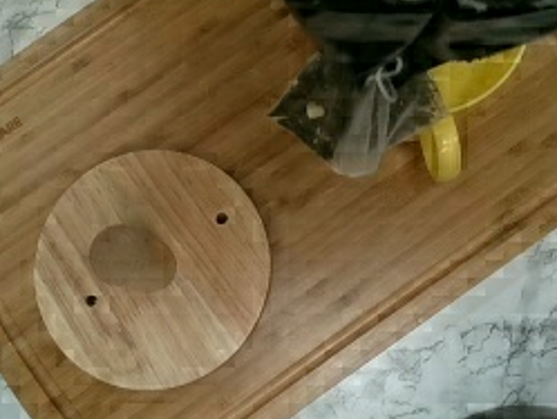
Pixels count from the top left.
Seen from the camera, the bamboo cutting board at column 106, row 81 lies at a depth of 454 mm.
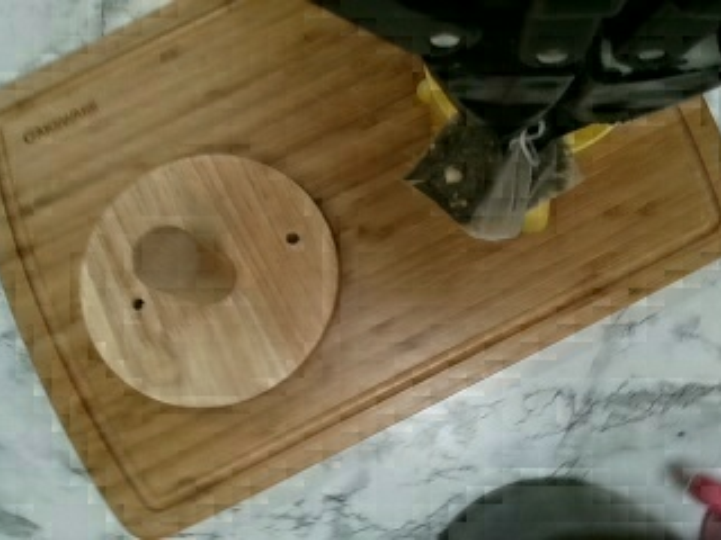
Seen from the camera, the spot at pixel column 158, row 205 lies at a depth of 398 mm.
